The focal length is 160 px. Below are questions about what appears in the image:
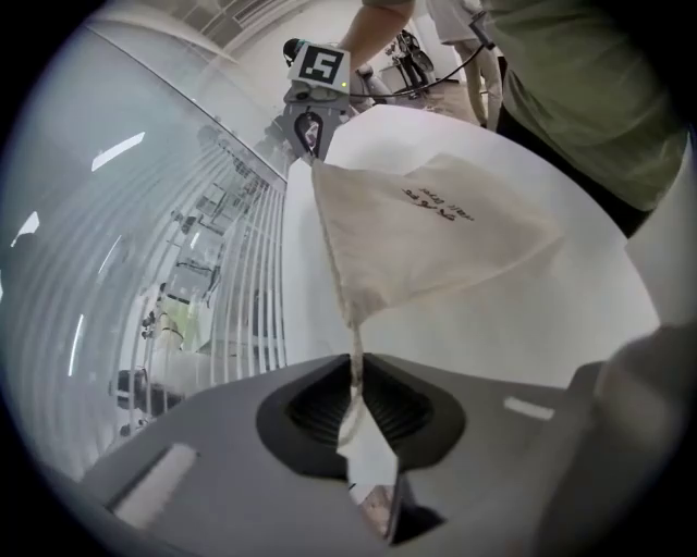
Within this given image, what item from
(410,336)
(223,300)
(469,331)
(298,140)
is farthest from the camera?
(223,300)

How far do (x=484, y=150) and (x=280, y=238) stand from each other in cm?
52.9

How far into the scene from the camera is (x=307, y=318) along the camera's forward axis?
275 millimetres

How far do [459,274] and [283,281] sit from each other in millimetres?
335

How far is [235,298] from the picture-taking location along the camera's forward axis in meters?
0.269

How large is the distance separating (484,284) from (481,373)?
9.6cm

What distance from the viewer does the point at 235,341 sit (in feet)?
0.762

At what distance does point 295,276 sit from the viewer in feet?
1.110

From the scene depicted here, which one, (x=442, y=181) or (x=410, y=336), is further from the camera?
(x=442, y=181)

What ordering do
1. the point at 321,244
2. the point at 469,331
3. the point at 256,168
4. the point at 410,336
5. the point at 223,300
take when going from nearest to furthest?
the point at 469,331, the point at 410,336, the point at 223,300, the point at 321,244, the point at 256,168

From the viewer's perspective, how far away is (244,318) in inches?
10.43

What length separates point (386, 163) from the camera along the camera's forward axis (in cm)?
31.9

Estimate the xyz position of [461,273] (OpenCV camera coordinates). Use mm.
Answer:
(120, -4, 159)

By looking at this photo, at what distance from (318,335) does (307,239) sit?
221mm

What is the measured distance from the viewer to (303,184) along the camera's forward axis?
533 millimetres

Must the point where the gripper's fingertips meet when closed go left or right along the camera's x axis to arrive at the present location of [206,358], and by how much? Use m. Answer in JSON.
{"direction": "left", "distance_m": 0.219}

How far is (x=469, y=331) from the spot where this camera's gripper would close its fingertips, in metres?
0.125

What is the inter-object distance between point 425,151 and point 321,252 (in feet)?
0.983

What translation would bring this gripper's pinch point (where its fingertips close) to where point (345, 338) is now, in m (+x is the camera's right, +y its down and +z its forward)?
(-0.015, 0.034, 0.113)

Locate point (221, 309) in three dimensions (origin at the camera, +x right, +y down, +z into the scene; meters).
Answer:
(-0.220, 0.056, 0.237)

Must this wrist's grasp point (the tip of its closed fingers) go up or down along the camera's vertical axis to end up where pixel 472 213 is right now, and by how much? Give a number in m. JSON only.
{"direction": "up", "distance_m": 0.139}

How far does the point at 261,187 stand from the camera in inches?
19.77

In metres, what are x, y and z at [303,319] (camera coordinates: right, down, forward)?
(-0.084, 0.075, 0.280)

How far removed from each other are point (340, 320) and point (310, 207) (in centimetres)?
33.1

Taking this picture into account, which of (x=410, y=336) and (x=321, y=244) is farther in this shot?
(x=321, y=244)

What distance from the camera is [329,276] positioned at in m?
0.284
